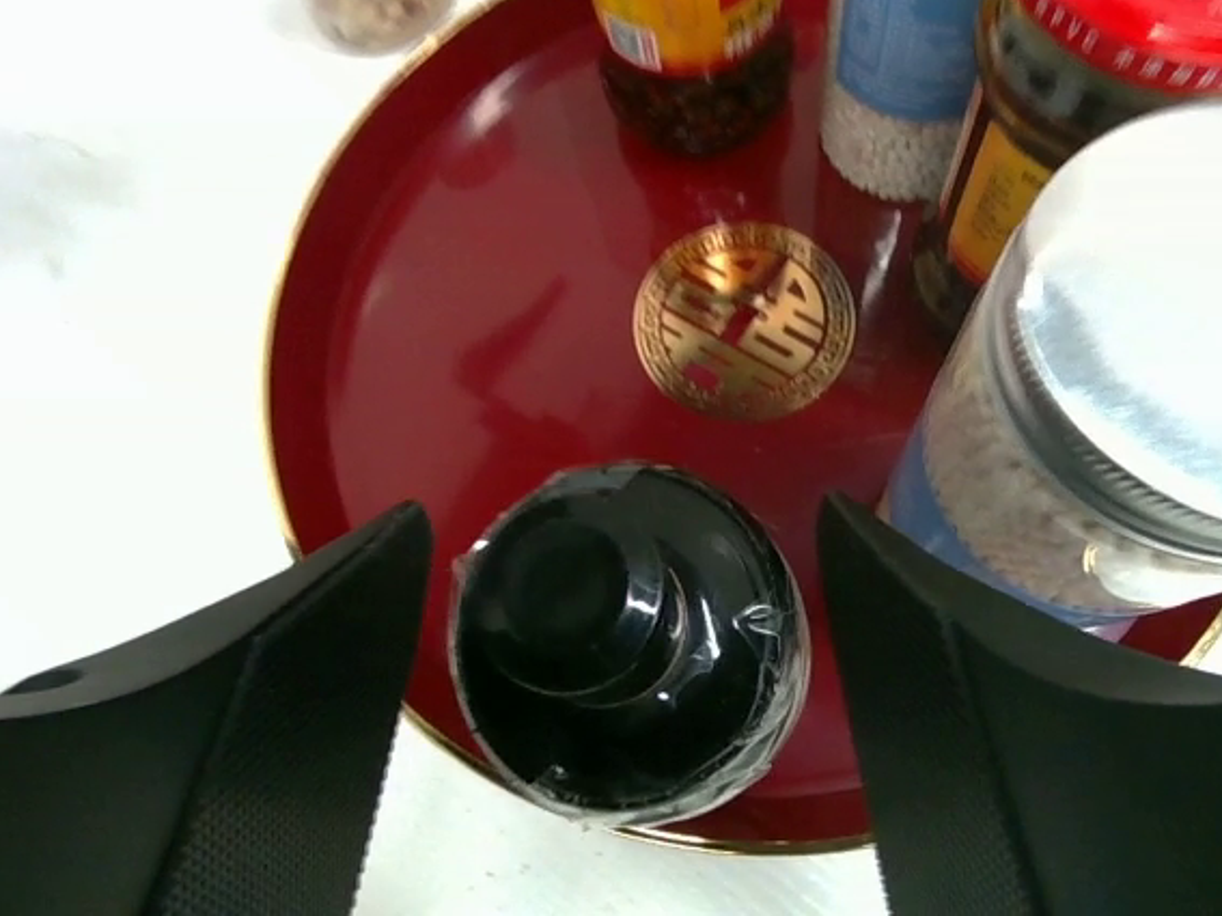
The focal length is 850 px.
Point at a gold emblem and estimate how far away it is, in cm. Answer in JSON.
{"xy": [744, 322], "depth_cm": 27.1}
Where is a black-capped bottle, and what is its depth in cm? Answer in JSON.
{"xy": [626, 636], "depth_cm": 10.0}
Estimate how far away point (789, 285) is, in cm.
27.4
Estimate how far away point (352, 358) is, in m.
0.286
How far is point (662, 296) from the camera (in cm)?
27.9
